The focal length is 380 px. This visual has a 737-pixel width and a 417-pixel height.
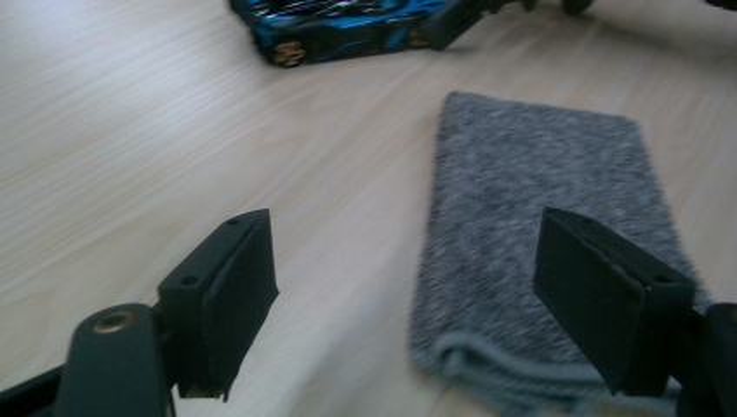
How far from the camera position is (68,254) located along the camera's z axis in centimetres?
16.4

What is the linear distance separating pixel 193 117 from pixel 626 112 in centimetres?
26.4

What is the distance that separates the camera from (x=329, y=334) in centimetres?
15.0

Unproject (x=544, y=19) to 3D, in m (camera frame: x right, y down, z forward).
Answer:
(0.138, -0.148, 0.294)

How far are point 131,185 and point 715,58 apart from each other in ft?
1.294

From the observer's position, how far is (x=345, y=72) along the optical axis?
245mm

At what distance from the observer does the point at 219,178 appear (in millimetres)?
192

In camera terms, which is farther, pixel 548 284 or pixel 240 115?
pixel 240 115

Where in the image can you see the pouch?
(539,235)

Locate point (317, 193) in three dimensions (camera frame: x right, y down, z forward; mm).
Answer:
(-26, -8, 189)

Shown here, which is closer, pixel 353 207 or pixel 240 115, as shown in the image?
pixel 353 207

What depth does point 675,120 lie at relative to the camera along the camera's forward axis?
0.234 m

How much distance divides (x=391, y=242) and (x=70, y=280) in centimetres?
13.8

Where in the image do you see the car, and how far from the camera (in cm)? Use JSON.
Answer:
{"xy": [348, 26], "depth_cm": 23.5}

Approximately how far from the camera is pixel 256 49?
25.6 centimetres

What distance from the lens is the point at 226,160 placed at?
0.198 meters

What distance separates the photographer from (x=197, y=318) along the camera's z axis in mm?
65

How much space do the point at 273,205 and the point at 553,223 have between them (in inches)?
5.13
